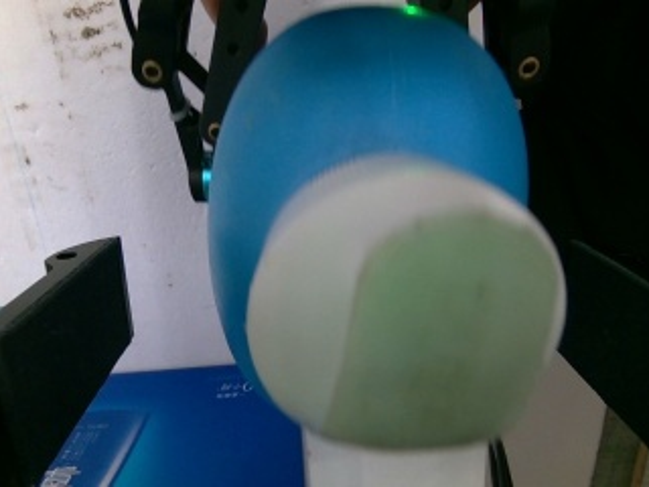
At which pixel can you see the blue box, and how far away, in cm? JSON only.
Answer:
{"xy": [175, 427], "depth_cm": 24.8}

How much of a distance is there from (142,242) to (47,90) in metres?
0.105

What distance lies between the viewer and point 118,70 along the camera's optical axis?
0.817ft

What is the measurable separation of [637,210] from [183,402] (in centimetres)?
36.6

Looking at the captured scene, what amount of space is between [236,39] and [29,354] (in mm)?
99

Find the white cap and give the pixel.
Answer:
[406,327]

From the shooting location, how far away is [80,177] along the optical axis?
0.866ft

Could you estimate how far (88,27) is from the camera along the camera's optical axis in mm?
241

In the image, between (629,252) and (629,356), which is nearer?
(629,356)

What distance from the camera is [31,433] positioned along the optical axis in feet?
0.211

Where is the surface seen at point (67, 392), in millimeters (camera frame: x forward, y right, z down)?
(74, -45, 26)

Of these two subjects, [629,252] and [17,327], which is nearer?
[17,327]

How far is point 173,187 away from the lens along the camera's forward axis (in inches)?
10.70

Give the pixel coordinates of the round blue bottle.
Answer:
[355,122]

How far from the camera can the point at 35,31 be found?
239 millimetres

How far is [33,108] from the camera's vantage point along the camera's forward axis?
25.0cm

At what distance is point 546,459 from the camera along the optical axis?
3.986 feet

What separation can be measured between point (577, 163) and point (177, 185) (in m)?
0.316

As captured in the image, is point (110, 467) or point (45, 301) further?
point (110, 467)

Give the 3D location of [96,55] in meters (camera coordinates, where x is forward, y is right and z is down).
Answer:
(0.246, -0.132, -0.109)
